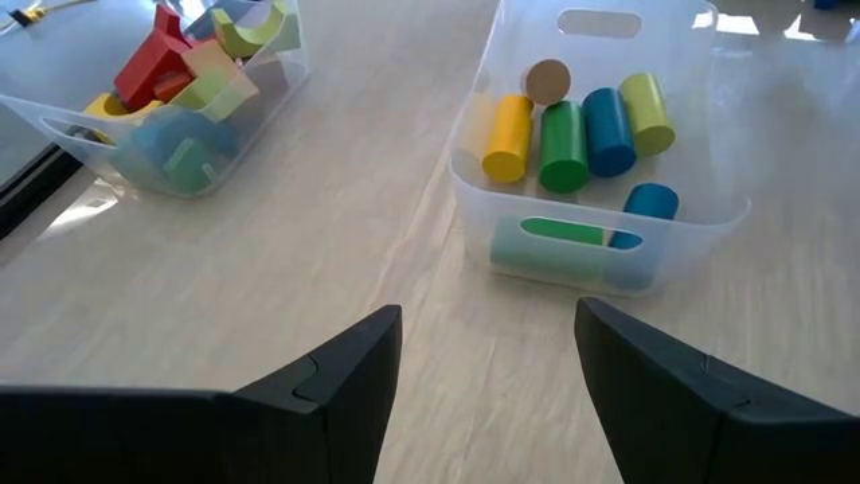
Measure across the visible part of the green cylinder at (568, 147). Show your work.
True size: about 2.9 cm
Edges: (540, 147), (586, 147)
Size in the image = 586 - 540 = 46 px
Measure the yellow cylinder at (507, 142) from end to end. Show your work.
True size: about 6.4 cm
Edges: (501, 182), (516, 96)
Size in the image = sqrt((516 - 501)^2 + (182 - 96)^2) = 87 px
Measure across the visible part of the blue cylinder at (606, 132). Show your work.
True size: about 2.7 cm
Edges: (586, 134), (630, 130)
Size in the image = sqrt((630 - 586)^2 + (134 - 130)^2) = 44 px
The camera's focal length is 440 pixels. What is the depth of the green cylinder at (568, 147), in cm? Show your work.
Depth = focal length * true size / size in the image = 440 * 2.9 / 46 = 27.7 cm
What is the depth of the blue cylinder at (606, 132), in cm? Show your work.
Depth = focal length * true size / size in the image = 440 * 2.7 / 44 = 27.0 cm
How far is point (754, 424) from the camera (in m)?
0.053
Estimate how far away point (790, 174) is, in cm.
29.6
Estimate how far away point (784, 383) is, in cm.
22.1
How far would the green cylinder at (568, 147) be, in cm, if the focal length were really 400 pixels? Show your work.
Depth = focal length * true size / size in the image = 400 * 2.9 / 46 = 25.2 cm
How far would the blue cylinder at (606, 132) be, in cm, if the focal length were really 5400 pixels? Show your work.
Depth = focal length * true size / size in the image = 5400 * 2.7 / 44 = 331.4 cm
